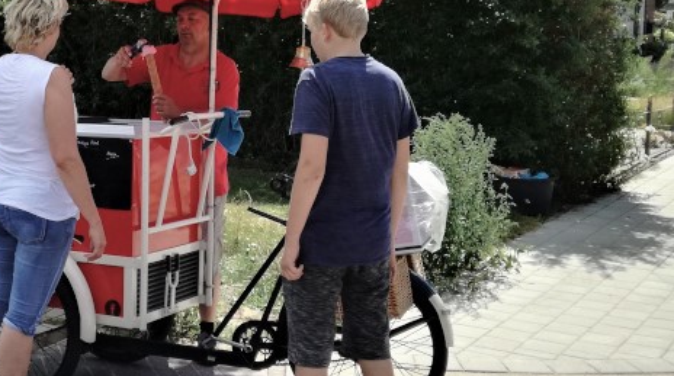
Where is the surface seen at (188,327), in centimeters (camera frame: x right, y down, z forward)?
(-88, 82, 579)

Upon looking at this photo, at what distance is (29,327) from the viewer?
395 centimetres

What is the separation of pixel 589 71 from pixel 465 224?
396 cm

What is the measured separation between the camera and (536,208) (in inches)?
393

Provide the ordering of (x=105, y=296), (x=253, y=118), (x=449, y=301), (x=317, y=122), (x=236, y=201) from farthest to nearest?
1. (x=253, y=118)
2. (x=236, y=201)
3. (x=449, y=301)
4. (x=105, y=296)
5. (x=317, y=122)

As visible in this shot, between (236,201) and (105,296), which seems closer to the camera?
(105,296)

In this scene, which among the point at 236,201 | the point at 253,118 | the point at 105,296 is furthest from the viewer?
the point at 253,118

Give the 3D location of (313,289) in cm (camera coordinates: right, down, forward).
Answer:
(-9, 37, 362)

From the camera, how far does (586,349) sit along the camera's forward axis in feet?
19.9

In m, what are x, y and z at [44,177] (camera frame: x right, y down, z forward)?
(-1.15, -0.04, 3.83)

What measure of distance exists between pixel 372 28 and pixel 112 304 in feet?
22.2

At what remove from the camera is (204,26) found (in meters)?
5.18

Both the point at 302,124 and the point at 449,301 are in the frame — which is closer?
the point at 302,124

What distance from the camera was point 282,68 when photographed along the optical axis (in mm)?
11567

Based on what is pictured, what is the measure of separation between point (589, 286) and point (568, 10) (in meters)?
3.53

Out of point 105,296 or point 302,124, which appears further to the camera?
point 105,296

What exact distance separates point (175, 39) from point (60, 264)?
8728 mm

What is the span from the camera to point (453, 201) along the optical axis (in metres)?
7.31

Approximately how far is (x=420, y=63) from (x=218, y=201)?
576 cm

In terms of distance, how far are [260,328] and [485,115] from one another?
19.7 feet

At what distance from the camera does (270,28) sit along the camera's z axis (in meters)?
11.5

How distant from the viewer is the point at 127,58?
4.89m

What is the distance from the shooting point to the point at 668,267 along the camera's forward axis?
8.20 meters
